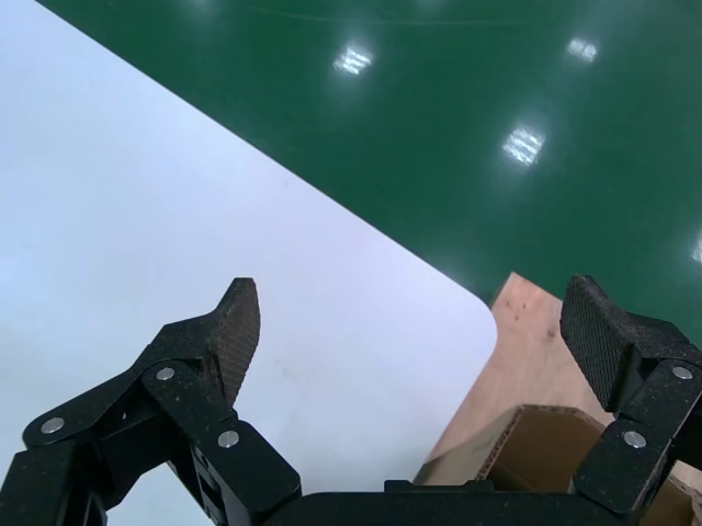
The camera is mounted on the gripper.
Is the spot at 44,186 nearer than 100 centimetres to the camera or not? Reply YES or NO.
YES
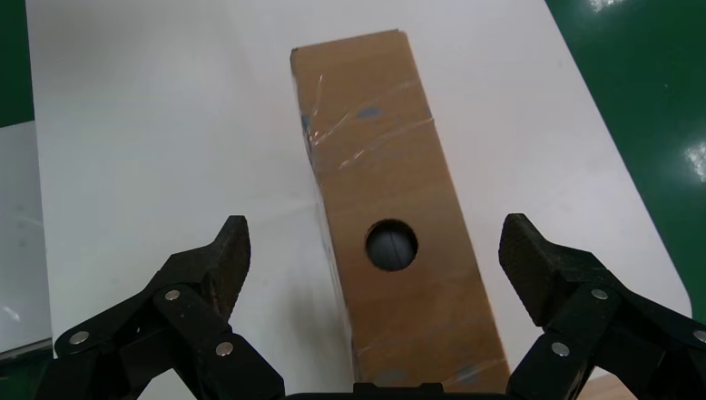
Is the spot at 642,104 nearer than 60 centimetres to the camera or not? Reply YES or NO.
NO
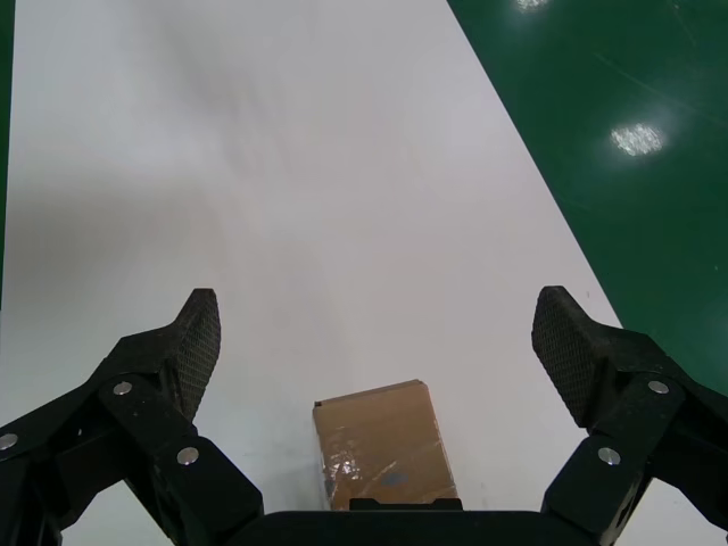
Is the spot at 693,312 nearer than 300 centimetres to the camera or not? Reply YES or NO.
YES
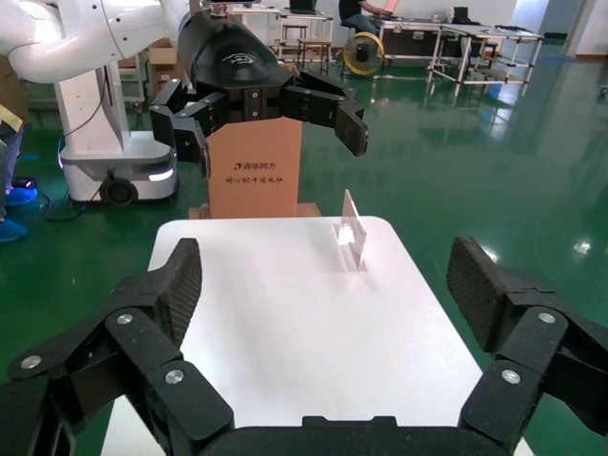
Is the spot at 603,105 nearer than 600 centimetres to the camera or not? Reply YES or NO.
YES
